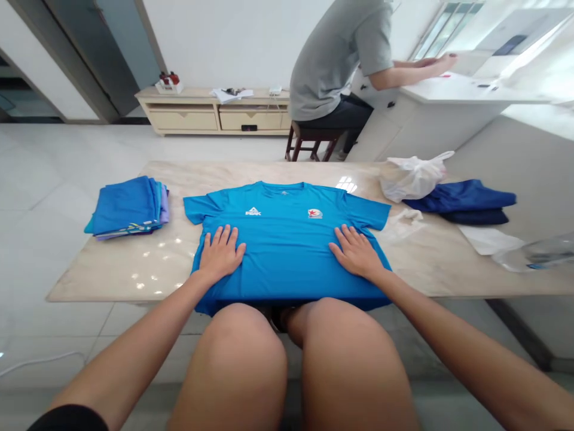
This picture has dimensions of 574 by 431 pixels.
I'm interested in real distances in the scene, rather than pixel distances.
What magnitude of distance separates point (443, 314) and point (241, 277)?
36.6 cm

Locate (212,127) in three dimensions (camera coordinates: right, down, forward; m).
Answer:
(-0.719, -1.116, 1.687)

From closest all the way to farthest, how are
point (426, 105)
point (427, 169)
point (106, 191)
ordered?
point (106, 191), point (427, 169), point (426, 105)

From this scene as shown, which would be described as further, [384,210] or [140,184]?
[384,210]

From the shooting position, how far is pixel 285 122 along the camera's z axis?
174.5cm

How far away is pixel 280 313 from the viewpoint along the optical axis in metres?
0.57

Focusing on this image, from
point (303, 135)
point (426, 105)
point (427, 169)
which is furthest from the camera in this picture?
point (303, 135)

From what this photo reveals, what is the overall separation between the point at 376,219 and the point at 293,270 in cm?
35.0

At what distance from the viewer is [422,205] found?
2.283 feet

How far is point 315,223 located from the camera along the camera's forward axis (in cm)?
59.6

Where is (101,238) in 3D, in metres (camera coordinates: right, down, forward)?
(-0.513, 0.084, 0.440)

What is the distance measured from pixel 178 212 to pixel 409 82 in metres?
1.20

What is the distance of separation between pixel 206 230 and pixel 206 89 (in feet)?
5.97

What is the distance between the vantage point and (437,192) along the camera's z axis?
71.1 centimetres

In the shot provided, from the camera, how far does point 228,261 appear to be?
1.410 feet

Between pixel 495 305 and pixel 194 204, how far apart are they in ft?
4.75

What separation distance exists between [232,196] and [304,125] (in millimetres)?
798

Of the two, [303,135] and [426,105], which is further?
[303,135]

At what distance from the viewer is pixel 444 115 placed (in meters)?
0.85

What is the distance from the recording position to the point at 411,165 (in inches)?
24.99

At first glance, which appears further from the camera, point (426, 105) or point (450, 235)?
point (426, 105)

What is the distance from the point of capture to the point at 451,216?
70.2cm

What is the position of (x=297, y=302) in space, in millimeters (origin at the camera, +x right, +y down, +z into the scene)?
(21, 261, 425)
